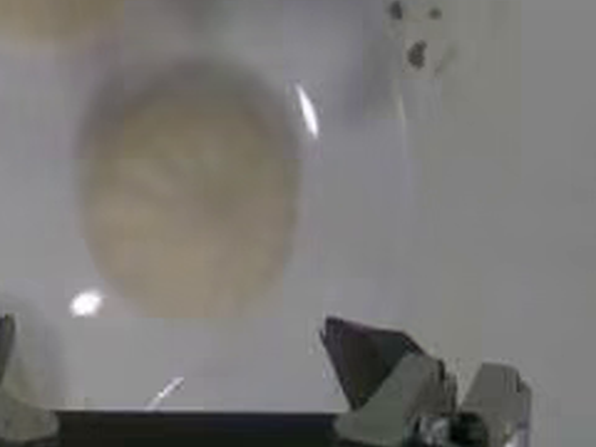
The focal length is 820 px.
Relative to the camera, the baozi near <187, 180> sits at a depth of 0.31m.
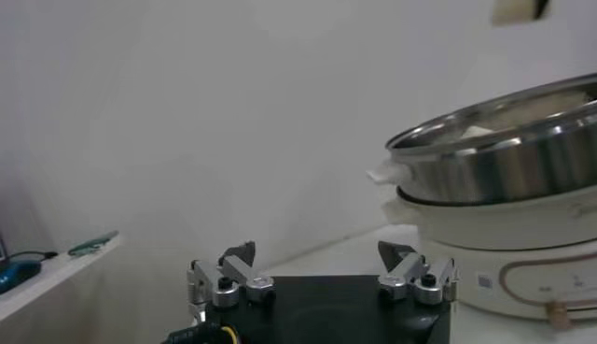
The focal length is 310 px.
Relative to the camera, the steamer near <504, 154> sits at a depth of 0.29m.
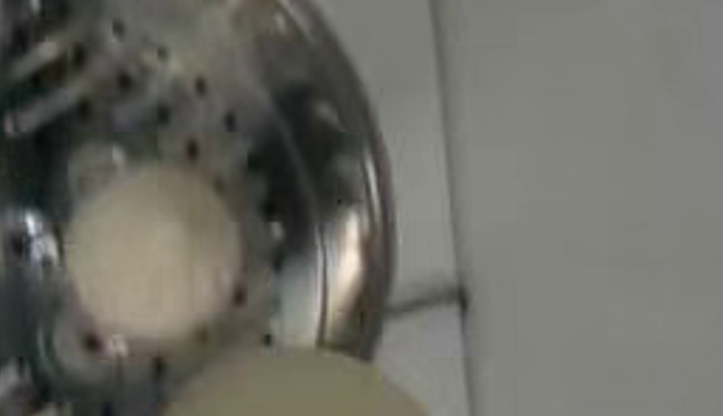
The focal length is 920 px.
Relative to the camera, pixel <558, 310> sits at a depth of 0.55m.
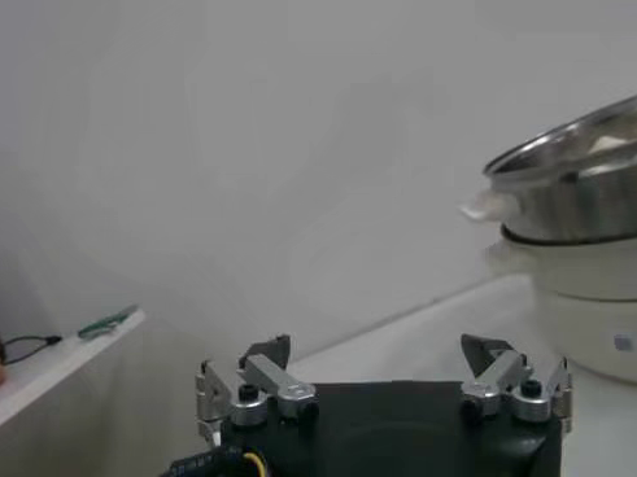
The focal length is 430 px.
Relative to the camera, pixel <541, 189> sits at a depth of 0.34m.
